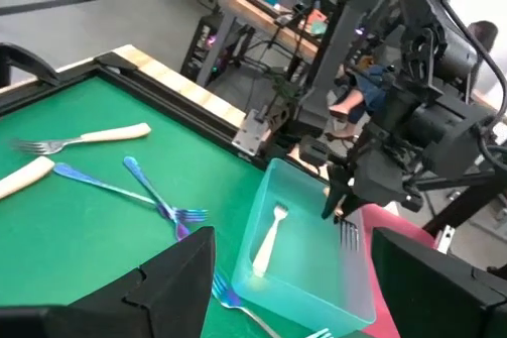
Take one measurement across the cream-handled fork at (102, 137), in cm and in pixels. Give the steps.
Physical span ~ 18.3 cm
Edges: (18, 149), (150, 131)
Span in the image = sqrt((150 - 18)**2 + (149 - 131)**2) = 133 px
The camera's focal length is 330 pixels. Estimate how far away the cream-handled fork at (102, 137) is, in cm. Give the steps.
Distance from the camera = focal length * physical span / span in the image = 330 * 18.3 / 133 = 45.4 cm
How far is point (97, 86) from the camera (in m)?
0.57
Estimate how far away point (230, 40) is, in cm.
238.5
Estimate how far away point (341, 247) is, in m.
0.55
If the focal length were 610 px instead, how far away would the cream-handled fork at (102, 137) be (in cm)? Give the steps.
Distance from the camera = focal length * physical span / span in the image = 610 * 18.3 / 133 = 83.9 cm
